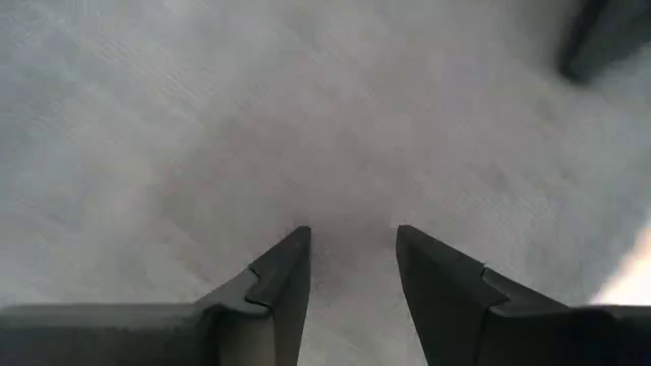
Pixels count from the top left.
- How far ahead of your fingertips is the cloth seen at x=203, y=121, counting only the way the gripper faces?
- Looks like 2.4 centimeters.
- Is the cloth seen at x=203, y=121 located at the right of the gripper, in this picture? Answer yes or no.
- No.
